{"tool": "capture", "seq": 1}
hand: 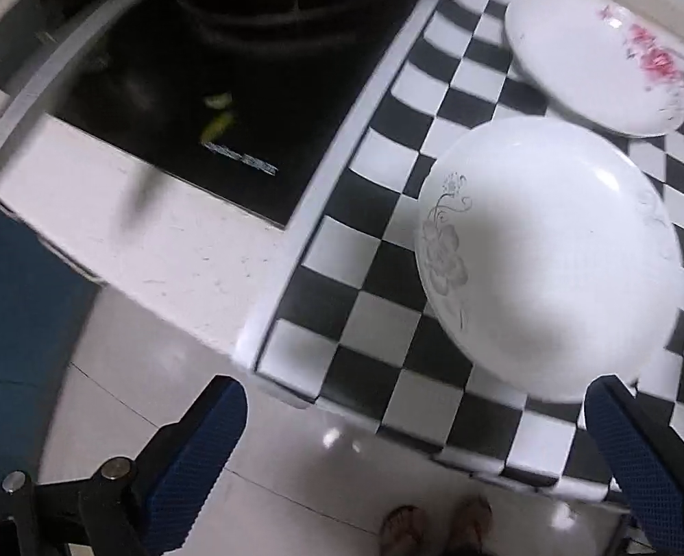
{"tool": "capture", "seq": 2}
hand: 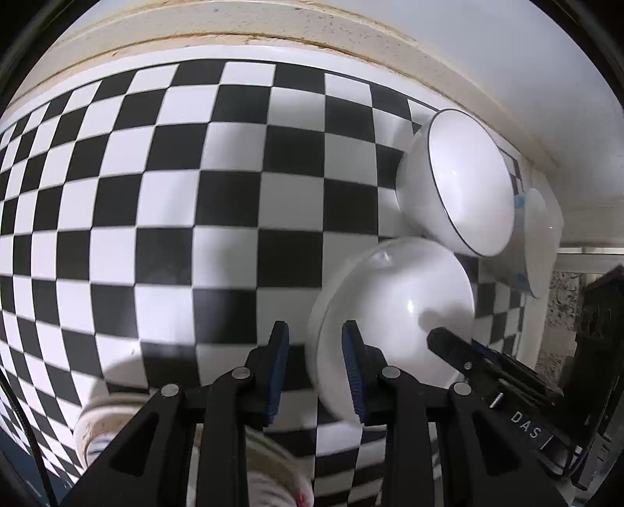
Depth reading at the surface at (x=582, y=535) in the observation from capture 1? I'd estimate 32.8 inches.
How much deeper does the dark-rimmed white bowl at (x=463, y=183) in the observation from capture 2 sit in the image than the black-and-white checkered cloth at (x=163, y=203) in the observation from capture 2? Depth difference is 2.7 inches.
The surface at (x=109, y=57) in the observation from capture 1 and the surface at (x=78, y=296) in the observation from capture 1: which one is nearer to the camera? The surface at (x=109, y=57) in the observation from capture 1 is closer to the camera.
